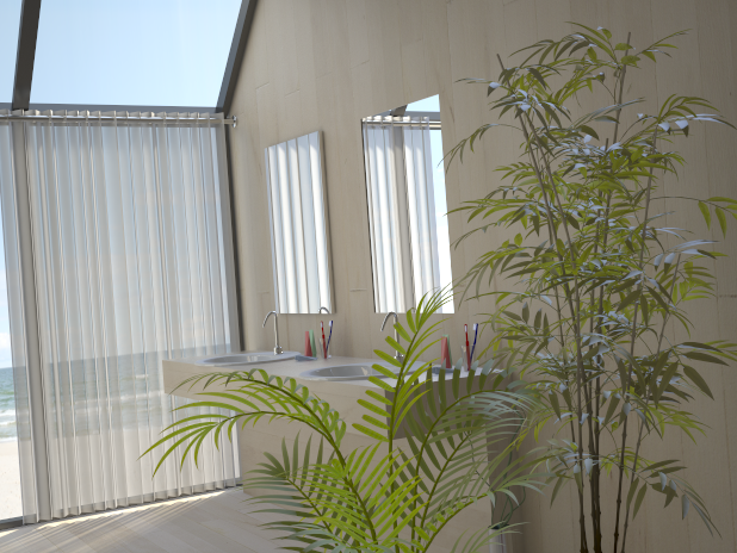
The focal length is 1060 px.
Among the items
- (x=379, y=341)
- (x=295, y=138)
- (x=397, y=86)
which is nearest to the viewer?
(x=397, y=86)

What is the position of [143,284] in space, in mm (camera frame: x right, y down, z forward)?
(-1197, 40, 5764)

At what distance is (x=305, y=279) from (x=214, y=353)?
3.00 ft

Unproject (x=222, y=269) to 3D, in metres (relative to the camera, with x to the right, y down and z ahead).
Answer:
(-0.81, -0.04, 5.97)

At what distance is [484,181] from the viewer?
3886 mm

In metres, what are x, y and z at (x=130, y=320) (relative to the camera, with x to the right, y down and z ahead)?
(-1.26, 0.23, 5.72)

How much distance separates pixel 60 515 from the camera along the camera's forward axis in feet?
18.0

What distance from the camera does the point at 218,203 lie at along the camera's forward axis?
19.6 ft

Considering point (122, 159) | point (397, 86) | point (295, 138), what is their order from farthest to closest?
point (122, 159), point (295, 138), point (397, 86)

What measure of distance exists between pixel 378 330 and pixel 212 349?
1.51 metres

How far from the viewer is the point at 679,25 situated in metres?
2.97

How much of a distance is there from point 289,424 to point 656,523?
2.44 m

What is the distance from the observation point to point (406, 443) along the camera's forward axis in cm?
426

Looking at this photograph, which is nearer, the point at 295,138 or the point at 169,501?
the point at 295,138

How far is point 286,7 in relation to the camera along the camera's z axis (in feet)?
17.4

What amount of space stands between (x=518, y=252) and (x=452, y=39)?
168 cm

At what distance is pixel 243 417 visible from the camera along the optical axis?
19.0 ft

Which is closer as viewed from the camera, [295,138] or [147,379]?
[295,138]

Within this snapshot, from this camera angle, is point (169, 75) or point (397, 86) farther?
point (169, 75)

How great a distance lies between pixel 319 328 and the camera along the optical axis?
5215 mm

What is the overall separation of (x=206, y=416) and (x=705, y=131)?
1.59 metres

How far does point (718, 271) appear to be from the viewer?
291 cm

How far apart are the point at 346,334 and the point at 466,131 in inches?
53.9
